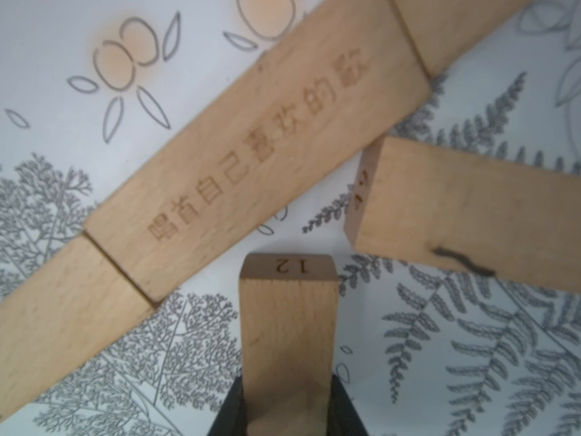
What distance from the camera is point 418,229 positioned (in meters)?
0.064

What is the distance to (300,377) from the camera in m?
0.074

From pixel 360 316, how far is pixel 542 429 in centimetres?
8.6

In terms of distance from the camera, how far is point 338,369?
94 millimetres

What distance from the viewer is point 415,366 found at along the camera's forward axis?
0.310 ft

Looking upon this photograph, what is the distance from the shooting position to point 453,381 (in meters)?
0.097

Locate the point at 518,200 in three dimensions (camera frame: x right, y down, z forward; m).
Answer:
(0.050, -0.003, 0.063)

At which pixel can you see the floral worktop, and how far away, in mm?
(8, 66), 66 mm

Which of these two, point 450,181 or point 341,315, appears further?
point 341,315

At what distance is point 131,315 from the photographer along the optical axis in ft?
0.228

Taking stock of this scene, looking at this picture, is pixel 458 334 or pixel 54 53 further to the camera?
pixel 458 334

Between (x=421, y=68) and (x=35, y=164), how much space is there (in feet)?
0.312

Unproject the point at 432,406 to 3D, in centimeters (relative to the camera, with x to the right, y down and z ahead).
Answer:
(5.1, 6.4, 10.0)

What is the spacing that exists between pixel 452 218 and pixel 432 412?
3.06 inches

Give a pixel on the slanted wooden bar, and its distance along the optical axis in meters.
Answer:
(505, 225), 0.065 meters

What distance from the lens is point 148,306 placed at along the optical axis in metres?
0.069

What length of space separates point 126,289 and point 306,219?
0.049 meters

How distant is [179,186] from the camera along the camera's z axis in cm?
6.0
